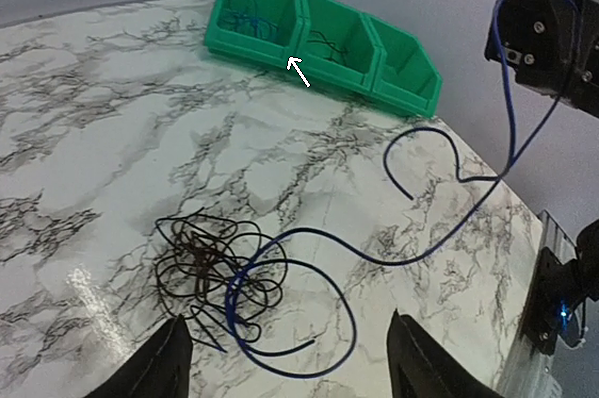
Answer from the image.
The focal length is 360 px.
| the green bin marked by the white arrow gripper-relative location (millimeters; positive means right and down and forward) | (4, -4, 411) |
